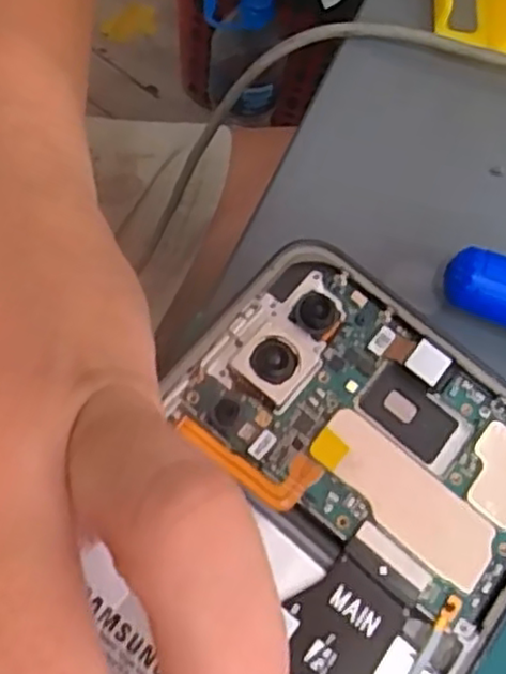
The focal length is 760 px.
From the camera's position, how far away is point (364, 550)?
0.14 metres

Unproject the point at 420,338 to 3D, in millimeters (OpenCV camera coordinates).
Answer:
(35, 0, 161)

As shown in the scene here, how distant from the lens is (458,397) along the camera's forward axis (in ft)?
0.52

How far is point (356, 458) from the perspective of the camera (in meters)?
0.15

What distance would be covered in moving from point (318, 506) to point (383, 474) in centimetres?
1.4

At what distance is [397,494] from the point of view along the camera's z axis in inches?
5.90

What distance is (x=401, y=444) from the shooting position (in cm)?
15.5

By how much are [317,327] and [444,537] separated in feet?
0.15

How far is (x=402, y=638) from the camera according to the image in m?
0.14

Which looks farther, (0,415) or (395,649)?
(395,649)

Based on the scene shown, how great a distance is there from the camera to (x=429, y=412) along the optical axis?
0.16m

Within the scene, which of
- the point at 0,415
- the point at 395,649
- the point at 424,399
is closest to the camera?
the point at 0,415

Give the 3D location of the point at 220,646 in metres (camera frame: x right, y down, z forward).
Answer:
(-0.004, 0.036, 0.093)

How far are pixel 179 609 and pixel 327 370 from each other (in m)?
0.07

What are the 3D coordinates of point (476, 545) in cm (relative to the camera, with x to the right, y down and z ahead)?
(4.2, 3.9, 14.8)

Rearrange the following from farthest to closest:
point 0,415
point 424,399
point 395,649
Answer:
point 424,399, point 395,649, point 0,415

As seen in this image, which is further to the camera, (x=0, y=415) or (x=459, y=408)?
(x=459, y=408)

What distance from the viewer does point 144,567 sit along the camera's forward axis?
0.09m

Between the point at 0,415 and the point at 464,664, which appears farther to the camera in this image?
the point at 464,664

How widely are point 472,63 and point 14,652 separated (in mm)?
188

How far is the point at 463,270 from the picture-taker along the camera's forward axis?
0.575 feet
